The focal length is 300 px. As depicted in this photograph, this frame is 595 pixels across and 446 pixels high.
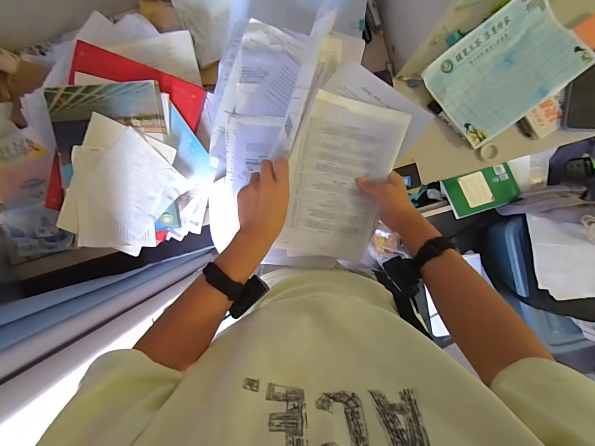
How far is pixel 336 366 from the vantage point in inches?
12.81

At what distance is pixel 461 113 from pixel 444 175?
136 millimetres

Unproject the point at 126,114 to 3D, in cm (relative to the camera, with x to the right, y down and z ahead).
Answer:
(-34.0, -21.6, 58.4)

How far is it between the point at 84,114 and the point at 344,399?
67.4 centimetres

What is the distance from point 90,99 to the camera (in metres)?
0.577

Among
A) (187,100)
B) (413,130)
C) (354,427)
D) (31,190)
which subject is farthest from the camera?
(31,190)

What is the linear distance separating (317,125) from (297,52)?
0.484ft

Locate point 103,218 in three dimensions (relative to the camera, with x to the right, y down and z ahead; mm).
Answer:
(-415, -10, 629)

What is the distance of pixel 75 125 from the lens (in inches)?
23.03

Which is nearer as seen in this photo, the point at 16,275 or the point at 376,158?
the point at 376,158

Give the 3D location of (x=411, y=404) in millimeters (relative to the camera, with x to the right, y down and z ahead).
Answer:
(107, 171, 284)

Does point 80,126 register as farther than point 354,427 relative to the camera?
Yes

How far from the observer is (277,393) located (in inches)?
11.23

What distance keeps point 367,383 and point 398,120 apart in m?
0.435

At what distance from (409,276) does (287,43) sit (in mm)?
480

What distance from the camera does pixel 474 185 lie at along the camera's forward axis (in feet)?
3.704

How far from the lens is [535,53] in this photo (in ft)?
2.059

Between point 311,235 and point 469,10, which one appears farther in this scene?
point 469,10

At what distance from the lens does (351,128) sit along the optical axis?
0.562 metres

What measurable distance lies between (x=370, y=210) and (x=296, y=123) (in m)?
0.226

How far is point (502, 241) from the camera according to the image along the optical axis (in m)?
1.204

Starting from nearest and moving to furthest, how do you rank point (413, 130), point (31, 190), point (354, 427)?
point (354, 427) < point (413, 130) < point (31, 190)

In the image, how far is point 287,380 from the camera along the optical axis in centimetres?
30.3
